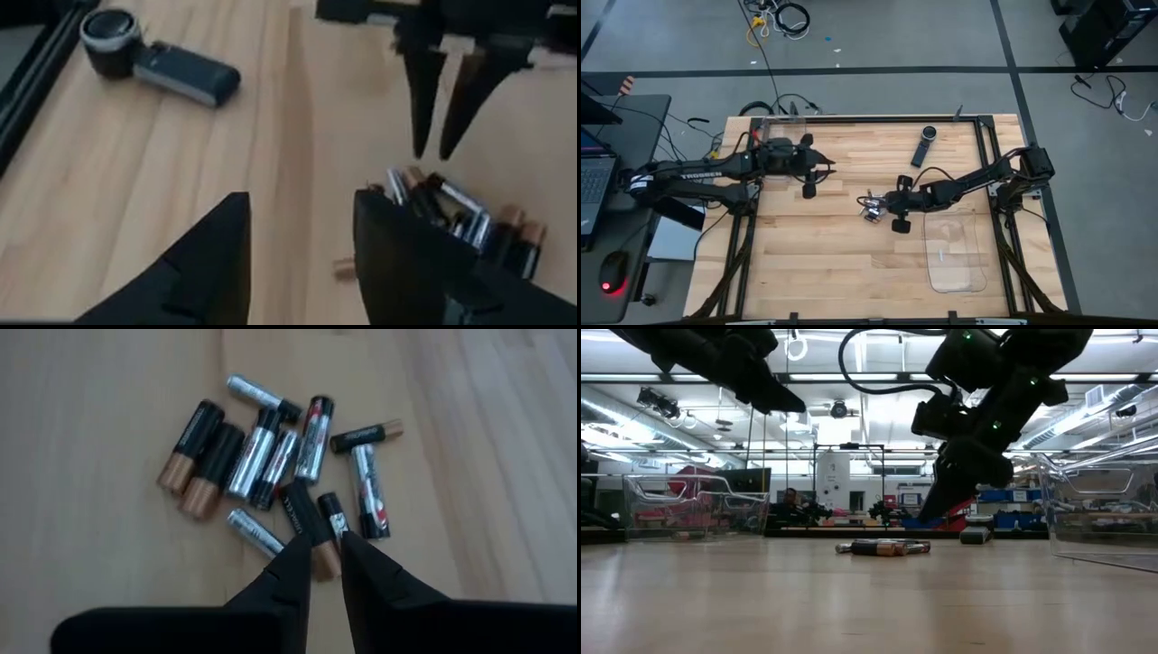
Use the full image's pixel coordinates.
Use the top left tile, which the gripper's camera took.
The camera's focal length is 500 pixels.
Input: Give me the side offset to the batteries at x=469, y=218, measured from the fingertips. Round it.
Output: Right 13cm.
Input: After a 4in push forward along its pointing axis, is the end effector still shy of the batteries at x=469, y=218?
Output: Yes.
